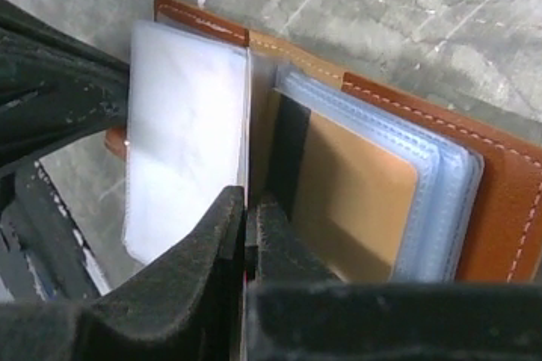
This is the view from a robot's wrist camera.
From the camera's view, the hand is located, with respect to the orange credit card @ (352, 197), on the left.
For it to be horizontally centred in the picture, the brown card holder @ (512, 194) would have to travel to the left.
